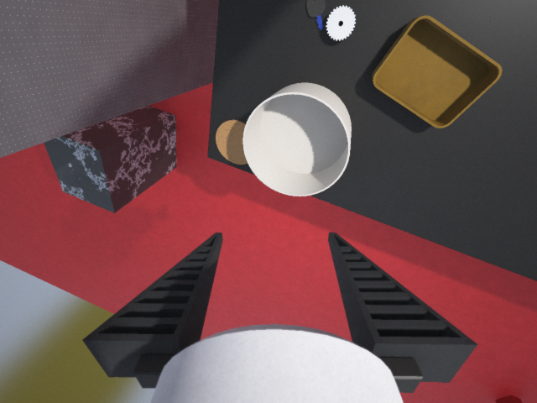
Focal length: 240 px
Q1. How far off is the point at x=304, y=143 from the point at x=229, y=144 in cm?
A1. 17.3

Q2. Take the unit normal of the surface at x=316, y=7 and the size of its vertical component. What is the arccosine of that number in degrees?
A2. 0

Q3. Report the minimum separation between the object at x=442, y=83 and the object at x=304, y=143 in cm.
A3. 5.5

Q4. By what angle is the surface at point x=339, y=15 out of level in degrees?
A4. 0

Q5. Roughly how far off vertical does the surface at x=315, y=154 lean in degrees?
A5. 90

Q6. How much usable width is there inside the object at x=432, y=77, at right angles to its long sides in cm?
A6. 9.2

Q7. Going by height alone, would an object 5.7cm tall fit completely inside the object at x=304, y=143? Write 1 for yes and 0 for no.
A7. 1

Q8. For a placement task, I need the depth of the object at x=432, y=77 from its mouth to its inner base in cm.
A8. 3.3

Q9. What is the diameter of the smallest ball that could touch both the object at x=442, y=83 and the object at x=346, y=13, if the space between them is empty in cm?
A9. 6.3

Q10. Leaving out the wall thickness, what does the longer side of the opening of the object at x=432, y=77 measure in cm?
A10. 13.5

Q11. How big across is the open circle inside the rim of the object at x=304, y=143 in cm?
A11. 18.2

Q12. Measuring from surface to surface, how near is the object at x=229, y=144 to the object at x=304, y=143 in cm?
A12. 0.8

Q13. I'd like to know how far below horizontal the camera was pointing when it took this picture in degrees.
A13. 51

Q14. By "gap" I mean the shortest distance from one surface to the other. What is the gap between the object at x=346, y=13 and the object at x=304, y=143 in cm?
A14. 6.9

